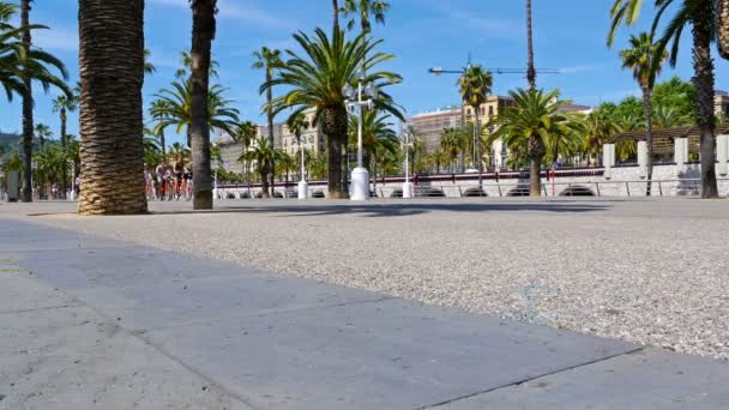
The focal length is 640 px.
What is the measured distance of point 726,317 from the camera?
3.36 metres

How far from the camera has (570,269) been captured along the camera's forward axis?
5.26m

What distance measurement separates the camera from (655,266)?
5.35 meters

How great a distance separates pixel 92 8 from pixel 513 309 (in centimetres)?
1270

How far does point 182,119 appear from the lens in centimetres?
4256

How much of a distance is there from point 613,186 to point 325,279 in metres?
42.4

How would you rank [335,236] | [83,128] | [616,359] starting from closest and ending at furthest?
[616,359] < [335,236] < [83,128]

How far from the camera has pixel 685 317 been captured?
11.0ft

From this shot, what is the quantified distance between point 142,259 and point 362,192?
19903mm

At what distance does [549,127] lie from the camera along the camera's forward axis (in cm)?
3762

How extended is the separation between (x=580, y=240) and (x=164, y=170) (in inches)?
1069

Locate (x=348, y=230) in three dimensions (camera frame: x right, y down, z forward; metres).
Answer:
(-0.24, 0.38, 9.41)

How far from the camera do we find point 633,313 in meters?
3.48

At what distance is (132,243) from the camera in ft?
23.9

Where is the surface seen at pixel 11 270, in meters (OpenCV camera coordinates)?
(-2.73, 0.50, 4.98)

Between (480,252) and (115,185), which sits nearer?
(480,252)

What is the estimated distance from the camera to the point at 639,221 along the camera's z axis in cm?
1076

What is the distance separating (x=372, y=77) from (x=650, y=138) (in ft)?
66.9

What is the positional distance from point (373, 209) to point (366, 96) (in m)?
13.8

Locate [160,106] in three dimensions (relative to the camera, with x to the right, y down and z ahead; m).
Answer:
(-13.76, -6.66, 43.38)

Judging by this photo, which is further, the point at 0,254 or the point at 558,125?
the point at 558,125

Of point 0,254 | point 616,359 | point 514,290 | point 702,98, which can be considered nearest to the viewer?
point 616,359

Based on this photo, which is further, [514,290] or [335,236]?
[335,236]
